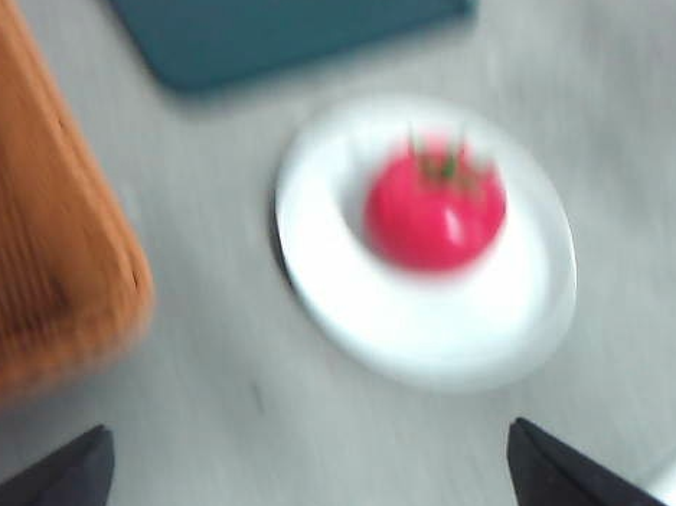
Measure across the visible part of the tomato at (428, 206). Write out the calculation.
Real span ≈ 7.5 cm
Edges: (377, 173), (489, 245)
Apparent span = √((489 − 377)² + (245 − 173)²) = 133 px
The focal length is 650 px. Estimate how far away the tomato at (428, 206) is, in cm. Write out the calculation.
Distance from the camera = focal length × real span ÷ apparent span = 650 × 7.5 ÷ 133 = 36.7 cm
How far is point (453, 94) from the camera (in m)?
0.466
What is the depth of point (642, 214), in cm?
45.9
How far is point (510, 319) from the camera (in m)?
0.392
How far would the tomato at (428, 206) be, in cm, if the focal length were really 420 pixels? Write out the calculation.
Distance from the camera = focal length × real span ÷ apparent span = 420 × 7.5 ÷ 133 = 23.7 cm
